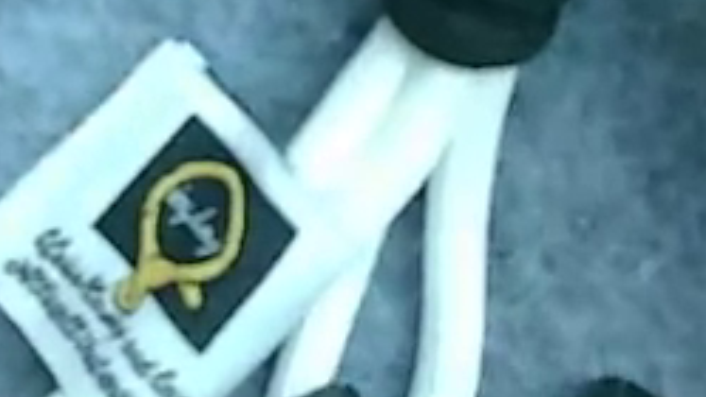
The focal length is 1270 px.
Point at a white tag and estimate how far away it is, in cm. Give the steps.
Pixel: (163, 253)
Edge pixels: (47, 361), (271, 144)
Size in pixels = √((271 - 47)² + (361 - 144)²) = 312 px
Physical size ≈ 3.0 cm
Depth = focal length · physical size / size in pixels = 1270 · 3.0 / 312 = 12.2 cm
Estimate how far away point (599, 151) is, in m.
0.117
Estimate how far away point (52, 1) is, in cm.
11.7
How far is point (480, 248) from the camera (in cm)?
11.8
